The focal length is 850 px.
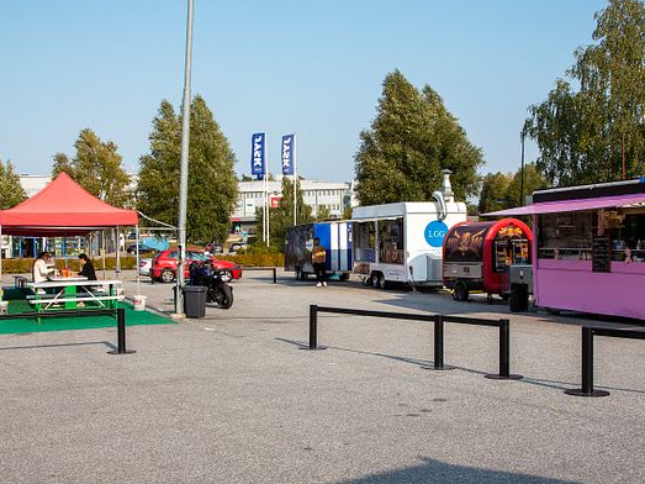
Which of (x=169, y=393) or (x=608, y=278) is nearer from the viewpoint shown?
(x=169, y=393)

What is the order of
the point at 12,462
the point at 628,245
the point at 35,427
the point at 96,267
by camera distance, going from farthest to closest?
the point at 96,267 → the point at 628,245 → the point at 35,427 → the point at 12,462

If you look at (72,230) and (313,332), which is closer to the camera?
(313,332)

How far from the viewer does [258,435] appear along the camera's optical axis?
7.63 metres

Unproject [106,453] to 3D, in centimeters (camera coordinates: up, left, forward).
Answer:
(-175, 178, 712)

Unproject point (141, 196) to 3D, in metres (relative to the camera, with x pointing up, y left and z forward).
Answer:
(3.40, 13.64, 64.89)

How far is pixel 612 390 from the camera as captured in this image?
31.0 ft

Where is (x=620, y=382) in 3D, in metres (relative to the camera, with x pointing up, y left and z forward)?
(-1.70, -3.61, 10.05)

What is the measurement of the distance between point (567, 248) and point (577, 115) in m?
20.6

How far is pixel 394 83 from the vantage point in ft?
188

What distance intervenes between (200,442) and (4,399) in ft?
11.8

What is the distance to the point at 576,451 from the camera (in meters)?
6.69

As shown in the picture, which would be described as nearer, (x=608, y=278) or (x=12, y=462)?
(x=12, y=462)

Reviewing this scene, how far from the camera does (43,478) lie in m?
6.41

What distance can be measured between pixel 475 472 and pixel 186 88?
57.0 feet

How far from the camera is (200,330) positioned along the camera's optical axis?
58.1 ft

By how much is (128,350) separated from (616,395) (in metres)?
8.30

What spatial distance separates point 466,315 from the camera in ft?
65.8

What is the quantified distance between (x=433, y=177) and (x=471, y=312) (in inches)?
1419

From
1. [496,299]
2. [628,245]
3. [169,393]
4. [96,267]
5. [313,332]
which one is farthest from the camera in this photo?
[96,267]

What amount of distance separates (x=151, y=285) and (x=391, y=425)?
29826 millimetres

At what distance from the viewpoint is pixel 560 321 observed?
1877cm

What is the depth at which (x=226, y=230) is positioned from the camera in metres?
65.8
